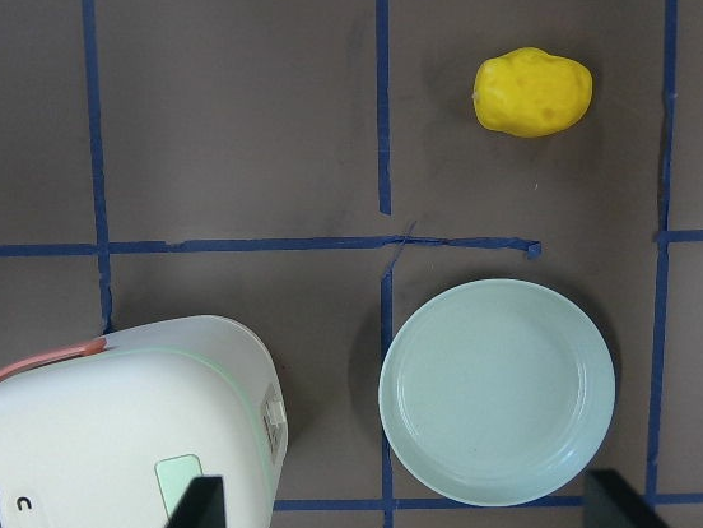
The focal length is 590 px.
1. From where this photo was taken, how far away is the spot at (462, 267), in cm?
50.4 centimeters.
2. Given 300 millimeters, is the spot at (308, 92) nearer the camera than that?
no
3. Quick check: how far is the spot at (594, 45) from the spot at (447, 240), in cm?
19.8 centimeters
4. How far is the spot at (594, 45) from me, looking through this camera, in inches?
Roughly 18.8 inches.
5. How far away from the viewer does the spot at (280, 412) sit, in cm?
I'd say 44.6 centimeters.
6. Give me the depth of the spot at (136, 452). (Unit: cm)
The depth is 33.5 centimeters.
